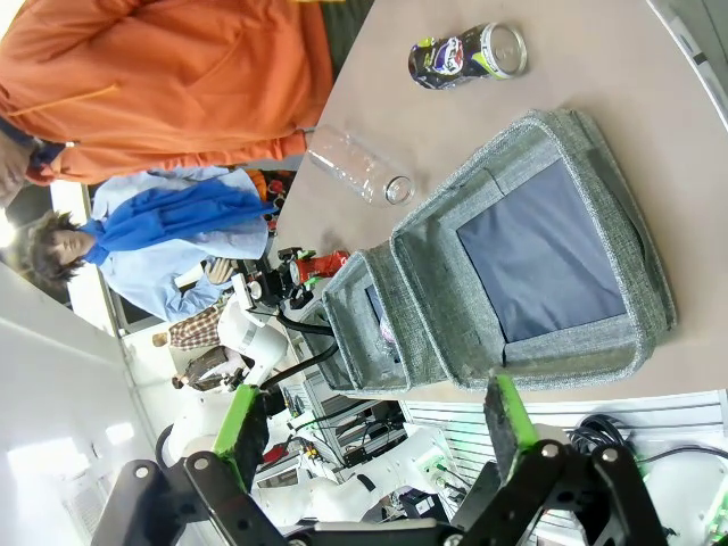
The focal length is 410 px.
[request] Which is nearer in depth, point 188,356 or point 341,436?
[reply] Point 341,436.
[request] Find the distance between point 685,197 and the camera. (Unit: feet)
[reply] 0.8 ft.
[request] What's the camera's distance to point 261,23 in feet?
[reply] 2.0 ft.
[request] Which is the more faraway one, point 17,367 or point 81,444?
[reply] Point 81,444.
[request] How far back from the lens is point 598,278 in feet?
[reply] 1.2 ft.
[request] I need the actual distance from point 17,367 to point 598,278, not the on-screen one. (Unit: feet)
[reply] 10.2 ft.
